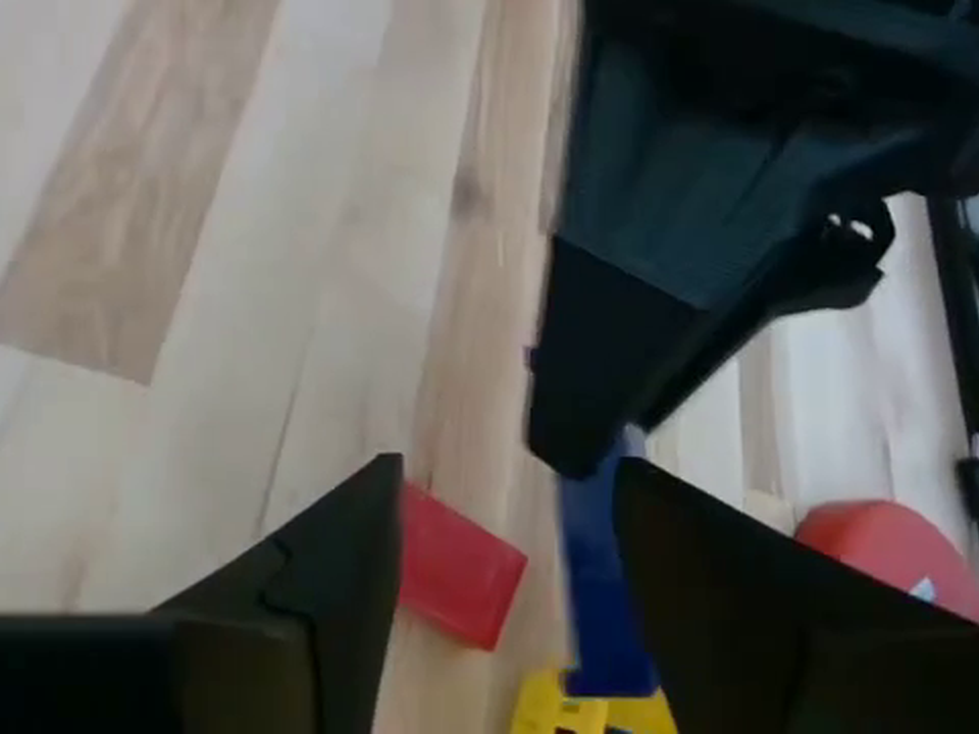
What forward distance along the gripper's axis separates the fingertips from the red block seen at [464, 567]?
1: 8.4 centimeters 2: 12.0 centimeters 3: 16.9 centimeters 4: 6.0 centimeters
1: 8.4 centimeters
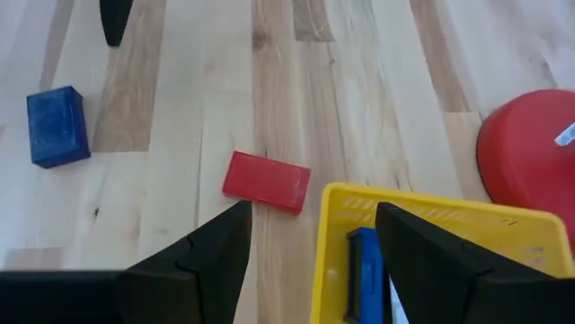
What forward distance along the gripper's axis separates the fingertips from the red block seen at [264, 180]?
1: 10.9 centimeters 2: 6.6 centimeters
1: 10.9 centimeters
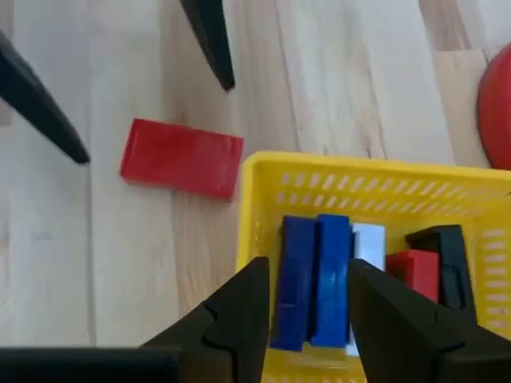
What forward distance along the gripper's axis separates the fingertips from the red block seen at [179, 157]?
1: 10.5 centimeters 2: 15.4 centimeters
1: 10.5 centimeters
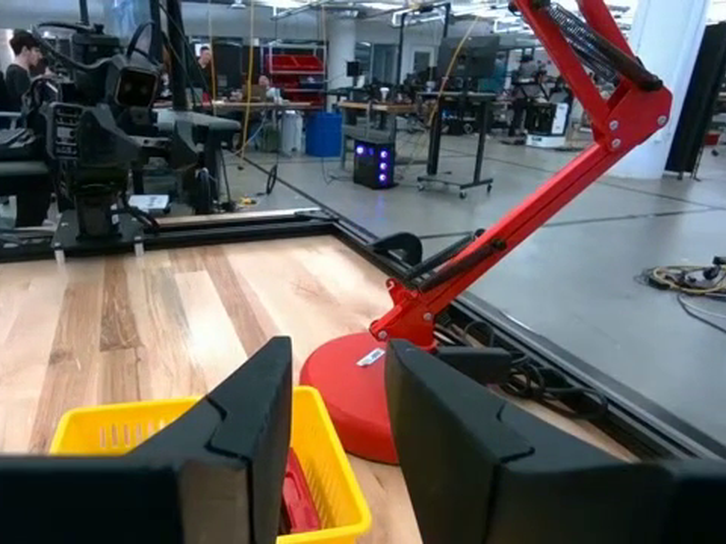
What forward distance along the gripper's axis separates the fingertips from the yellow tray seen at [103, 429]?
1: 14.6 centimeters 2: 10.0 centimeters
1: 14.6 centimeters
